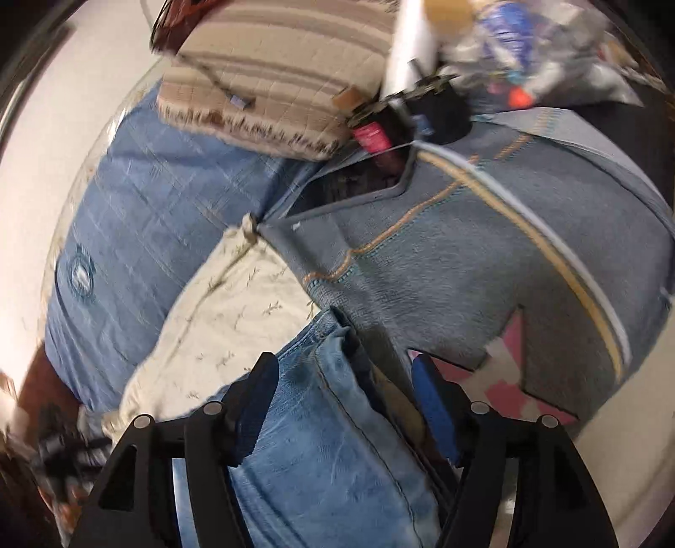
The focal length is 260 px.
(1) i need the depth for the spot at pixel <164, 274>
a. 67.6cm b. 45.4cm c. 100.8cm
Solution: b
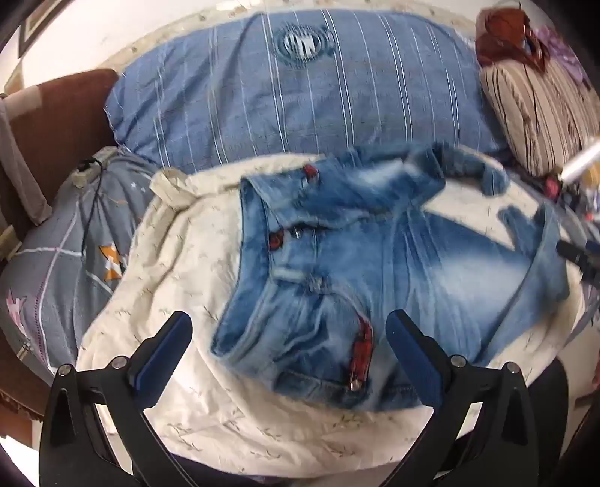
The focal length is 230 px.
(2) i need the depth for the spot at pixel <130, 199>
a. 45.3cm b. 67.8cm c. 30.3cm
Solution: a
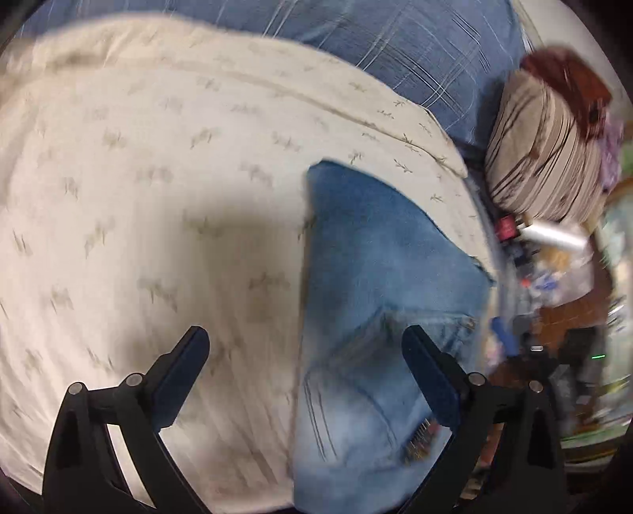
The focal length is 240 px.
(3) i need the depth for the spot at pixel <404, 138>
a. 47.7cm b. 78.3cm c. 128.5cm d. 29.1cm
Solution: d
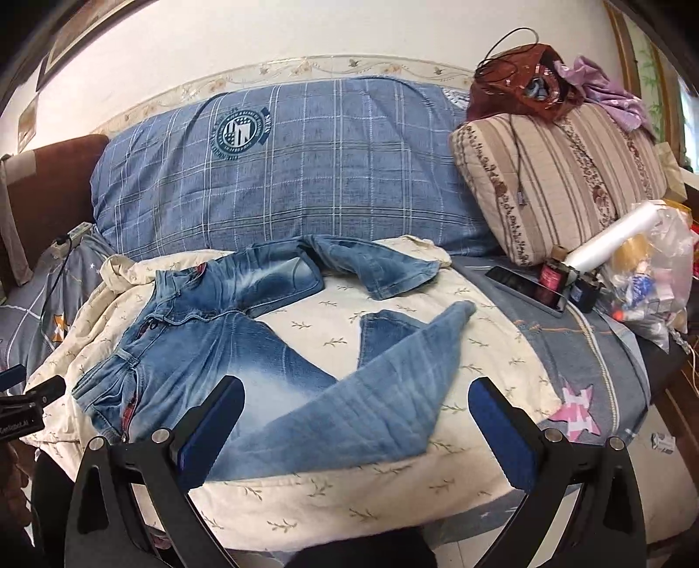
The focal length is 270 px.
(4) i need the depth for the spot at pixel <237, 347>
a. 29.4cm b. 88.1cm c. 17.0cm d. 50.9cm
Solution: a
